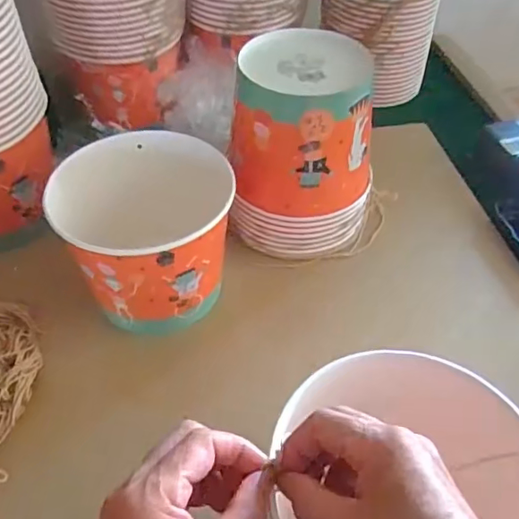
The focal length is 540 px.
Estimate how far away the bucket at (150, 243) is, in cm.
49.3
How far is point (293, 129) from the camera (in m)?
0.494
